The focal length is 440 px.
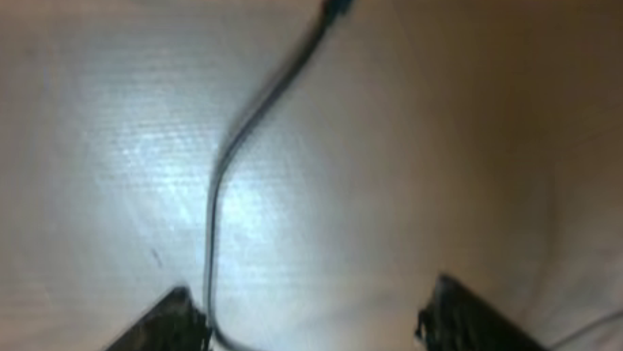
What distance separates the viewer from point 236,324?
28.7cm

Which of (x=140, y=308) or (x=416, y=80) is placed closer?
(x=416, y=80)

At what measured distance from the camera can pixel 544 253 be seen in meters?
0.29

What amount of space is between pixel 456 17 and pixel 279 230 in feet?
0.48

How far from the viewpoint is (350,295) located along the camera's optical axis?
0.945 ft

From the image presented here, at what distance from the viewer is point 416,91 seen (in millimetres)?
224

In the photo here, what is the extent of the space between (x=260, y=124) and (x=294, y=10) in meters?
0.06

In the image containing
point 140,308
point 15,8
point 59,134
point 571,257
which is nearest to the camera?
point 15,8

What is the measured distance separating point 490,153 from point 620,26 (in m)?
0.09

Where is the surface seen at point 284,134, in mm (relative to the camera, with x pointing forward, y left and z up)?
(225, 14, 21)

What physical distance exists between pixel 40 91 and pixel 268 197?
122mm

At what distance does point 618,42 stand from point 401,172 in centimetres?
12.8

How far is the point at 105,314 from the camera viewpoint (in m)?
0.27

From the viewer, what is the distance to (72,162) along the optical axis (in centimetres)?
21.7

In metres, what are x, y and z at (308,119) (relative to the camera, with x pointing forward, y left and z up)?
(0.223, 0.002, 0.029)

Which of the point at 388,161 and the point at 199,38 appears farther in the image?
the point at 388,161

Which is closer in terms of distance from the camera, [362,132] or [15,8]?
[15,8]

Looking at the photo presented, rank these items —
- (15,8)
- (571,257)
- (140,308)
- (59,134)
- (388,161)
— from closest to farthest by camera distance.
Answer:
(15,8)
(59,134)
(388,161)
(140,308)
(571,257)

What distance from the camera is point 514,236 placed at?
0.28 meters

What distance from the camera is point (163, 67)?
0.657 ft

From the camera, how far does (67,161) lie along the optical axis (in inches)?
8.52

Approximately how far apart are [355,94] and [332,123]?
0.02 metres

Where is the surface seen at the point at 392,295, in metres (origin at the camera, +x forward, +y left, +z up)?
(0.293, -0.053, -0.078)
